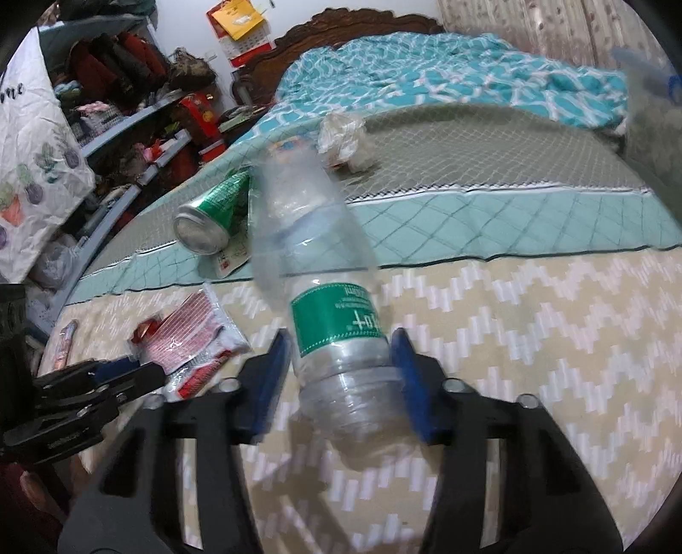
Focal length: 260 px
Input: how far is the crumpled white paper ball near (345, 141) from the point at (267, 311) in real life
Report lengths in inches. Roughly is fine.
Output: 8 in
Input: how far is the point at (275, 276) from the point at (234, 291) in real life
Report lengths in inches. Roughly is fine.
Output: 4 in
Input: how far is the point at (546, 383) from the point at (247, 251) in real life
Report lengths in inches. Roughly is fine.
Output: 10 in
